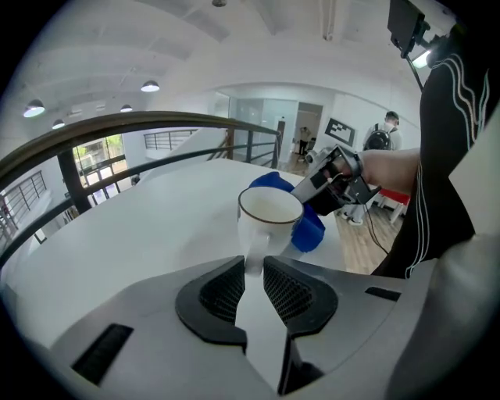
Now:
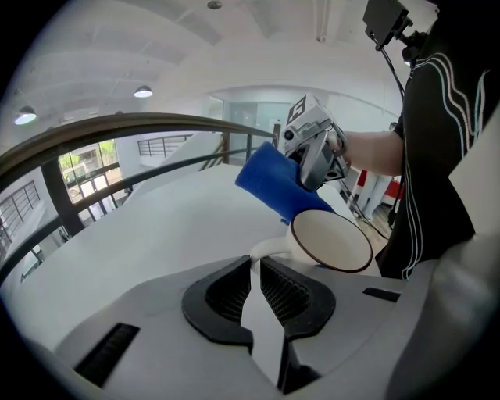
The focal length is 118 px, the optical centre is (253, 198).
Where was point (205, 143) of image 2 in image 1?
[210, 137]
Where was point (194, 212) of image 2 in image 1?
[179, 198]
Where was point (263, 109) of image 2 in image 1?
[270, 106]
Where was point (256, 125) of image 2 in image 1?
[262, 122]
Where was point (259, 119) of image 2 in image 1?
[265, 115]
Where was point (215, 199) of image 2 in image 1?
[200, 189]
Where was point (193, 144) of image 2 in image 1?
[198, 138]
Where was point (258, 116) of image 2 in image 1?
[265, 112]
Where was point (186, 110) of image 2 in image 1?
[192, 105]
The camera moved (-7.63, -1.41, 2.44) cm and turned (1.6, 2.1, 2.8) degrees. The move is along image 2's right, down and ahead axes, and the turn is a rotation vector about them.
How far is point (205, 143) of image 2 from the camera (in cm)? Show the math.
In image 1: (210, 137)
Lens distortion: too large to triangulate
Estimated depth ≈ 254.1 cm
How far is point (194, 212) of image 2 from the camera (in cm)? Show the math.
In image 1: (179, 198)
Lens distortion: too large to triangulate
Estimated depth ≈ 26.9 cm
